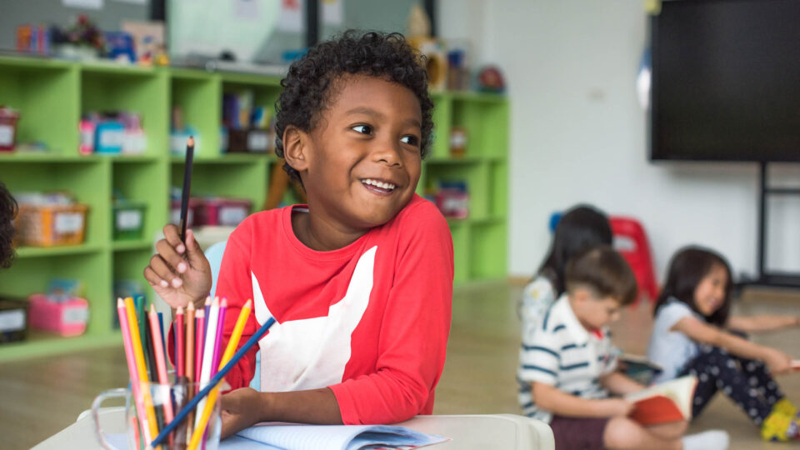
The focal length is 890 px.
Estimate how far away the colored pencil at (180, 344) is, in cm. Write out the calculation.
Edges: (180, 307), (179, 380)
Real size parallel to the image plane ≈ 5.3 cm
Size in pixels = √((180 − 179)² + (380 − 307)²) = 73 px
Depth = focal length × real size ÷ size in pixels = 890 × 5.3 ÷ 73 = 64.6 cm
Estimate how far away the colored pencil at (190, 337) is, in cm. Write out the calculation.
Edges: (190, 302), (189, 382)
Real size parallel to the image plane ≈ 5.7 cm
Size in pixels = √((190 − 189)² + (382 − 302)²) = 80 px
Depth = focal length × real size ÷ size in pixels = 890 × 5.7 ÷ 80 = 63.4 cm
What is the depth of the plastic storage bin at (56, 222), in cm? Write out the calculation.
Edges: (15, 225), (86, 224)
Real size parallel to the image plane ≈ 27.6 cm
Size in pixels = √((86 − 15)² + (225 − 224)²) = 71 px
Depth = focal length × real size ÷ size in pixels = 890 × 27.6 ÷ 71 = 346.0 cm
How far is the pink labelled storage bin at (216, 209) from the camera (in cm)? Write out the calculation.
Edges: (170, 197), (252, 211)
Real size parallel to the image plane ≈ 37.6 cm
Size in pixels = √((252 − 170)² + (211 − 197)²) = 83 px
Depth = focal length × real size ÷ size in pixels = 890 × 37.6 ÷ 83 = 403.2 cm
